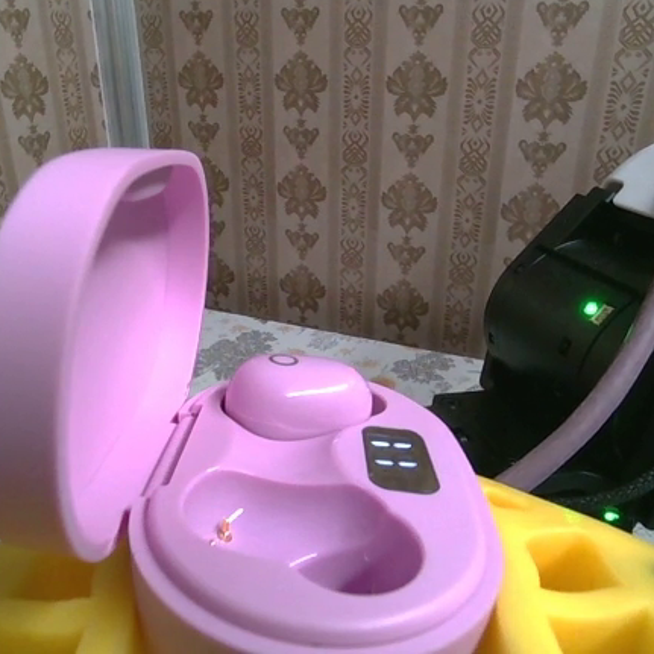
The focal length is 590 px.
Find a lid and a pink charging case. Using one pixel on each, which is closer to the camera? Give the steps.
Lid: pixel (61, 336), depth ≈ 4.2 cm
Pink charging case: pixel (301, 510), depth ≈ 6.4 cm
Depths: 4.2 < 6.4
Answer: lid
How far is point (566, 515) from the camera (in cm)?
7.2
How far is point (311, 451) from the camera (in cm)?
7.3
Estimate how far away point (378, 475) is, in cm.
6.7
